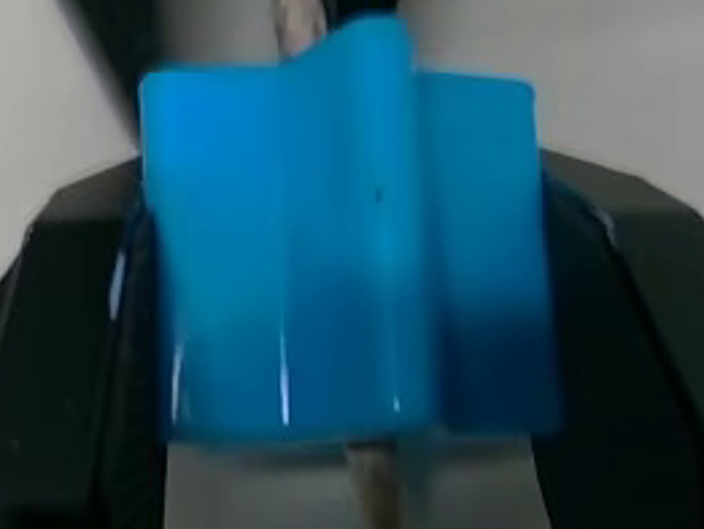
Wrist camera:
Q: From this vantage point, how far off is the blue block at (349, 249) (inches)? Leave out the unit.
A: 3.1
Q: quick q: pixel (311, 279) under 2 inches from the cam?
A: nope
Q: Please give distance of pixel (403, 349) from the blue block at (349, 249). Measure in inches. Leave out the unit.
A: 0.3
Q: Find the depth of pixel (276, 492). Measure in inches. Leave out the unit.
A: 3.8
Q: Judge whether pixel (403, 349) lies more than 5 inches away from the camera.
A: nope
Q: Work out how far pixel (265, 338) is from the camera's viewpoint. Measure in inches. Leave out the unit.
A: 3.2
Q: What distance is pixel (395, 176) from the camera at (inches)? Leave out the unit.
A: 3.1
